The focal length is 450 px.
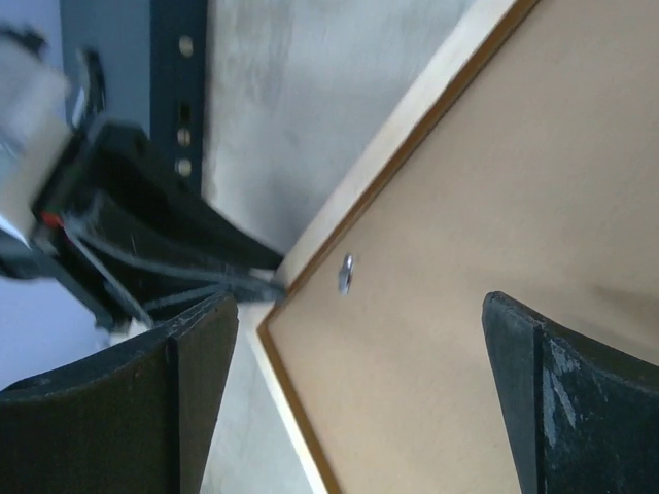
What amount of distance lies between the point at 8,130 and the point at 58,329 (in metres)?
0.618

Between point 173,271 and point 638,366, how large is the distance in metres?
0.203

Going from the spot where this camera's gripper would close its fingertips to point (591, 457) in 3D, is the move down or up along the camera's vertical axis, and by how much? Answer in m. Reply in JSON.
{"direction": "down", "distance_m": 0.020}

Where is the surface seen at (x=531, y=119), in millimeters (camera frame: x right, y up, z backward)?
(77, 49, -166)

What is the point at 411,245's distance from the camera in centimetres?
21.3

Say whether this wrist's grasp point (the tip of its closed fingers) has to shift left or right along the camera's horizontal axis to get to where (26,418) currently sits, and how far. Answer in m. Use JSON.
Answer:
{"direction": "left", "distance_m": 0.049}

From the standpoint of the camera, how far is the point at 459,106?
189 millimetres

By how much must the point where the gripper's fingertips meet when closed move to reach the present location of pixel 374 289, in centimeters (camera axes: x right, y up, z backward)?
(1.3, -0.5, -8.5)

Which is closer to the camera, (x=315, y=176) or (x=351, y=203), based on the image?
(x=351, y=203)

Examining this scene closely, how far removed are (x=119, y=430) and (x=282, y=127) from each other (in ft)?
0.799

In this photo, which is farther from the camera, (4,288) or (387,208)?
(4,288)

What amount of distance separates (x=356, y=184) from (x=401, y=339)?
0.268 ft

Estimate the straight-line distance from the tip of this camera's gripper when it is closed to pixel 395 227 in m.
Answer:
0.078

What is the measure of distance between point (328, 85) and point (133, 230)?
13.1 cm

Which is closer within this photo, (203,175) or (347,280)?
(347,280)

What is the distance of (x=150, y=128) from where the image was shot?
14.06 inches

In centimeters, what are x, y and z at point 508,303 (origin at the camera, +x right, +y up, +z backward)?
(5.1, -1.6, -12.5)

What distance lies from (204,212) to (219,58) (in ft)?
0.516

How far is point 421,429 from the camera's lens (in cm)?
21.9

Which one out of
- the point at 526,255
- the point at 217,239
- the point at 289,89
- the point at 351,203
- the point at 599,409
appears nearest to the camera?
the point at 599,409

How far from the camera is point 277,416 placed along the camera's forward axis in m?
0.340

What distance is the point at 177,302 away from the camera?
25.7cm

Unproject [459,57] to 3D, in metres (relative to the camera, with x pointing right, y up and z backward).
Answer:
(0.052, 0.076, -0.176)

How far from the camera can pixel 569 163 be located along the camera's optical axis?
0.512 feet

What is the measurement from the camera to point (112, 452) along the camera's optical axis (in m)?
0.078

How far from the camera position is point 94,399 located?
73mm

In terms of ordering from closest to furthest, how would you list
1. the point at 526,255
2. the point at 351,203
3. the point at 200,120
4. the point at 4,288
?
the point at 526,255 < the point at 351,203 < the point at 200,120 < the point at 4,288
